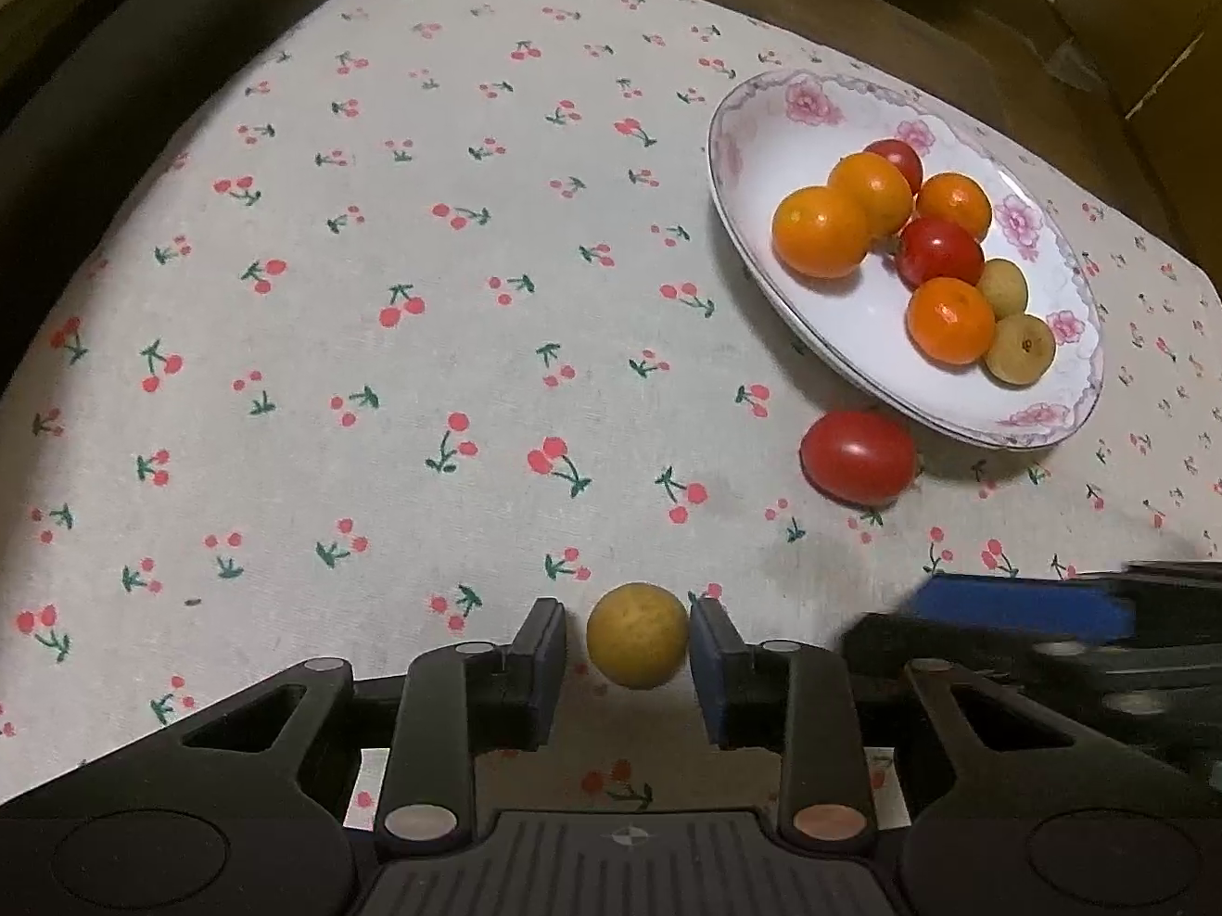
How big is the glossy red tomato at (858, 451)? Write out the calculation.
True size ~ 3.0 cm
Endpoints: (857, 508), (860, 411)
Size in the image = sqrt((860 - 857)**2 + (508 - 411)**2) = 97 px
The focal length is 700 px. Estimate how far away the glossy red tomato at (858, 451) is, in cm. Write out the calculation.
Depth = focal length * true size / size in the image = 700 * 3.0 / 97 = 21.6 cm
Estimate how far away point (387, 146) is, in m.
0.23
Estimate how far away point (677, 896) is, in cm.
5.1
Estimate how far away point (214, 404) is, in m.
0.17
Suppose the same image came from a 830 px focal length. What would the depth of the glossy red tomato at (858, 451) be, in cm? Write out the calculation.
Depth = focal length * true size / size in the image = 830 * 3.0 / 97 = 25.7 cm
